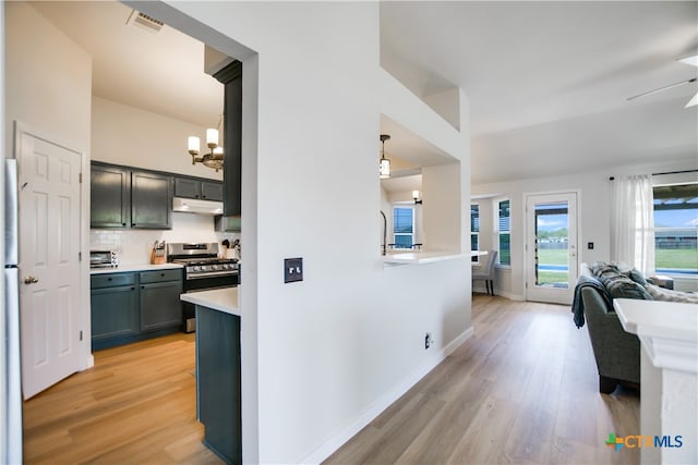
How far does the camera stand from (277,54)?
159cm

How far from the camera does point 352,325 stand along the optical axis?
6.75ft

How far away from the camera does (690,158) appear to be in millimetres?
4848

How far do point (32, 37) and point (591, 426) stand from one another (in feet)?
16.6

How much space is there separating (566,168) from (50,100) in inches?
281

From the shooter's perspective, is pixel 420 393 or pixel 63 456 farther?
pixel 420 393

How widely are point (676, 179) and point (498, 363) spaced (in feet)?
15.0

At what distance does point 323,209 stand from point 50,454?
2.18 m

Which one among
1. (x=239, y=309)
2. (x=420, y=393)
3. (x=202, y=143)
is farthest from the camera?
(x=202, y=143)

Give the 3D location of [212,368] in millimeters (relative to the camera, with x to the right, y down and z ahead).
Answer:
(-825, 822, 1895)

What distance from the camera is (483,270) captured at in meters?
6.84

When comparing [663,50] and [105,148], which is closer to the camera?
[663,50]

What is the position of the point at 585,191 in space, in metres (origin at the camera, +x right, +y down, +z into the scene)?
(4.25, -0.75, 5.66)

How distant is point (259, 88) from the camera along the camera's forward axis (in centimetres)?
150

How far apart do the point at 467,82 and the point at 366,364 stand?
10.5ft

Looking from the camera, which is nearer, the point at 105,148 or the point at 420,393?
the point at 420,393

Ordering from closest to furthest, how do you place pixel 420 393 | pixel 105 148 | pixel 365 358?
pixel 365 358 < pixel 420 393 < pixel 105 148

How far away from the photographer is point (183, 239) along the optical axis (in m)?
4.84

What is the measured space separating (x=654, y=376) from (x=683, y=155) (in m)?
6.27

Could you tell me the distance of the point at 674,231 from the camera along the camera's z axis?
5004 mm

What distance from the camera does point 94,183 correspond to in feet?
12.5

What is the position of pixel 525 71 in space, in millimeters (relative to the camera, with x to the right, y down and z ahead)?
(1863, -1708, 3324)

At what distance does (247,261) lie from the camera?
1.50 metres
